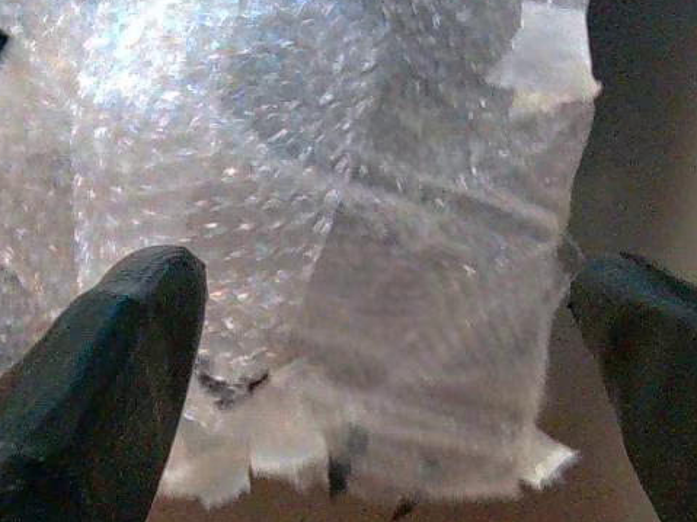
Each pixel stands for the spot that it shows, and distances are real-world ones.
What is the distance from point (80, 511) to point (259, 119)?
139 millimetres

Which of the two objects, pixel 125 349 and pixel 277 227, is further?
pixel 277 227

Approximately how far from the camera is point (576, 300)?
10.6cm

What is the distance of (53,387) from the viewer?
62mm

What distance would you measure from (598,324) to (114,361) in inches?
2.85

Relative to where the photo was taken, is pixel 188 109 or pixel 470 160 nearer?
pixel 188 109

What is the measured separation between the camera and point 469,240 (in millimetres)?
225

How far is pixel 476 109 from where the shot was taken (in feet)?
0.680

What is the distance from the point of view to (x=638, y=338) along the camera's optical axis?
8.3cm

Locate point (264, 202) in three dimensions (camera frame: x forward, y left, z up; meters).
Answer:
(0.190, 0.027, 0.019)

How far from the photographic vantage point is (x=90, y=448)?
0.064 metres

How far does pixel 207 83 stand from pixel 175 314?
11.2 centimetres

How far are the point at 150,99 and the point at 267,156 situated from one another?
1.56 inches

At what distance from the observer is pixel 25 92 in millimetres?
204

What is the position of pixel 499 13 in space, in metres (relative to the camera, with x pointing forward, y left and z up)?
(0.193, -0.051, 0.083)

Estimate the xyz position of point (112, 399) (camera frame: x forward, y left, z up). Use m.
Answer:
(0.067, 0.027, -0.016)

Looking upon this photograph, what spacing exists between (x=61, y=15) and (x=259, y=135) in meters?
0.082

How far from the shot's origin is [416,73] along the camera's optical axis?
0.640ft

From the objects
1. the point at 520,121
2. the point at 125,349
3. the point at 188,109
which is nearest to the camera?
the point at 125,349

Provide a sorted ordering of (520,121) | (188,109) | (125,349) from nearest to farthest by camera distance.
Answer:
(125,349)
(188,109)
(520,121)

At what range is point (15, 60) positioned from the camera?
20.3 centimetres

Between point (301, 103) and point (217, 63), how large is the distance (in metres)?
0.029

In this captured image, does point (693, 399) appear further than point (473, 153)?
No
